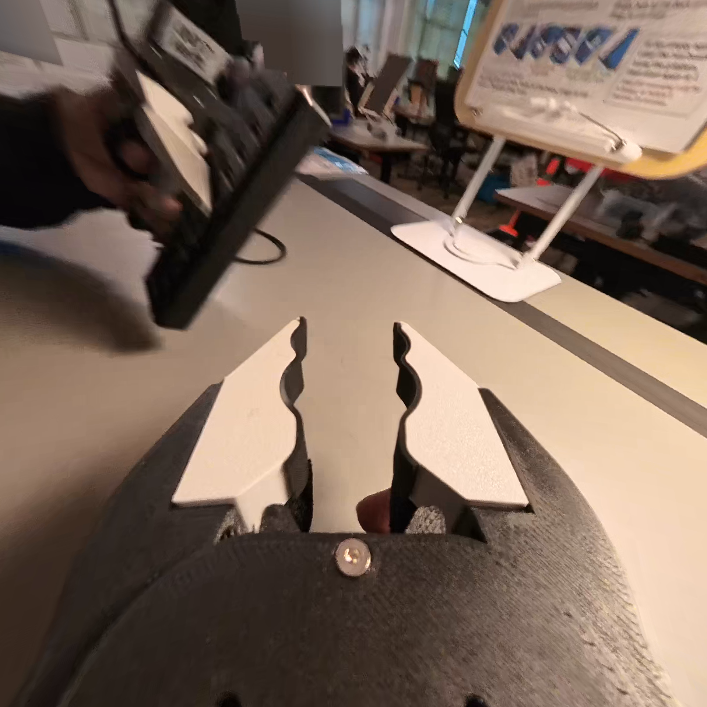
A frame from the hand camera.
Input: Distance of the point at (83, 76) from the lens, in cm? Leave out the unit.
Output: 438.5
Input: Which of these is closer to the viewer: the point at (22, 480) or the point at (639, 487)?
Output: point at (22, 480)
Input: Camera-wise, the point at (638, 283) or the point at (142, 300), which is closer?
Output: point at (142, 300)
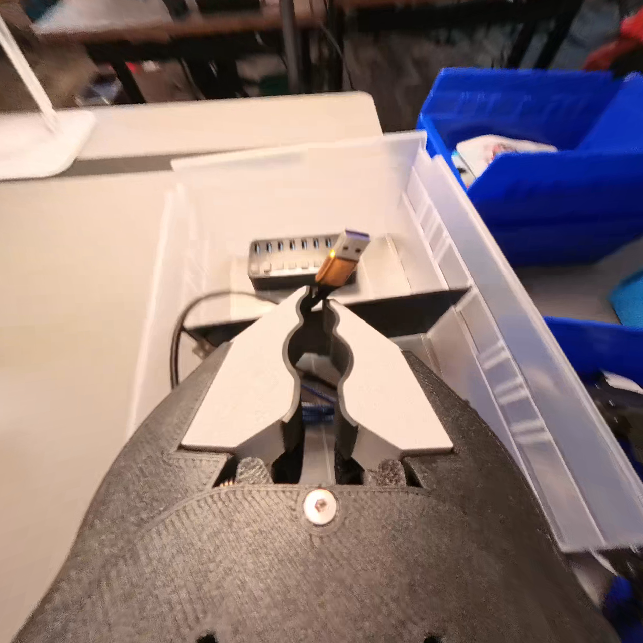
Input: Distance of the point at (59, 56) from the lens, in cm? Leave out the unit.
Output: 271.0
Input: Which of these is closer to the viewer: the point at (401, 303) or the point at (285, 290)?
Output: point at (401, 303)
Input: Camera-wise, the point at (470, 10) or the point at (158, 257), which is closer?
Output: point at (158, 257)
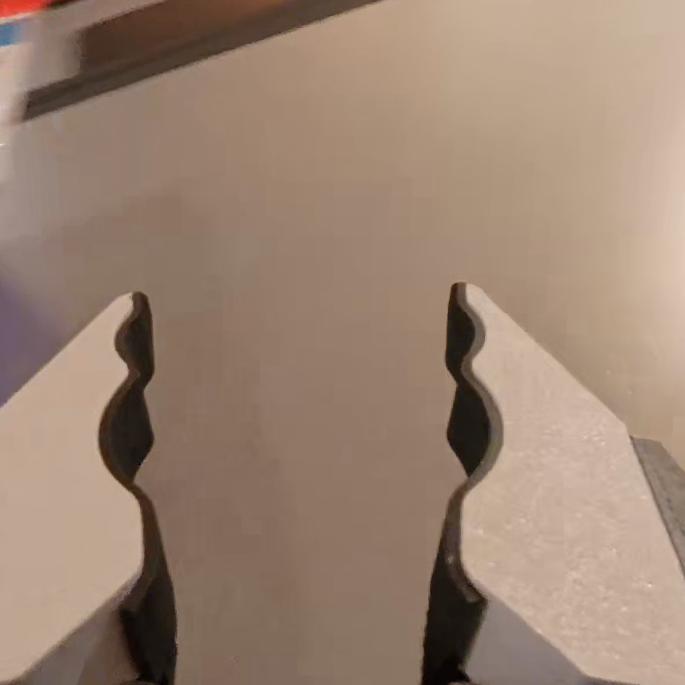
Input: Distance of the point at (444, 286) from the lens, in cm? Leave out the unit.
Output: 28.7
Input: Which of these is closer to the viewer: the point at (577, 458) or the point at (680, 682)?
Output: point at (680, 682)
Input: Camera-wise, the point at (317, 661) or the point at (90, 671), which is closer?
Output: point at (90, 671)
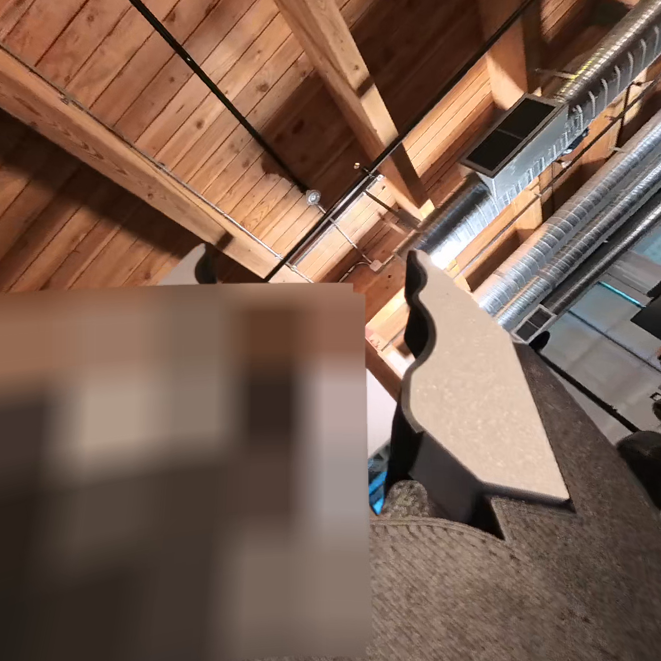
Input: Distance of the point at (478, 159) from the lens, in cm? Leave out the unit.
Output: 266.0
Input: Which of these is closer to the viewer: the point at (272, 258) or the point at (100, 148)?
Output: point at (100, 148)
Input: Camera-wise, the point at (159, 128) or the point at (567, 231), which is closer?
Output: point at (159, 128)
